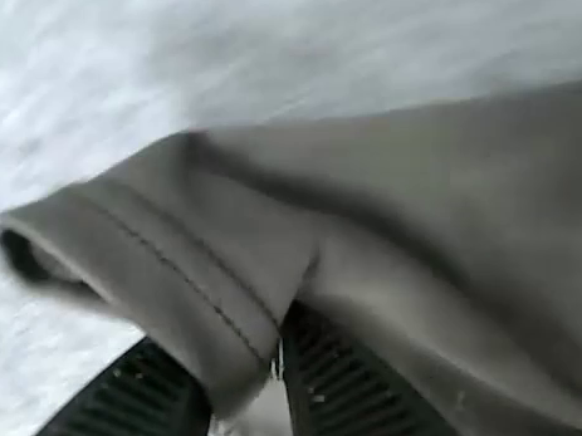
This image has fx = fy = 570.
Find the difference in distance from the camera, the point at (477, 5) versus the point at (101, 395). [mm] The point at (477, 5) is 38 mm farther back.
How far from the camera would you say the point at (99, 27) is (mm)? Roughly 132 mm.
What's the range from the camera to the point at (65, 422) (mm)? The point at (65, 422) sits about 88 mm away.
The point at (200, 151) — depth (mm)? 134 mm.
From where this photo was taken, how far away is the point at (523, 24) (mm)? 134 mm, roughly.
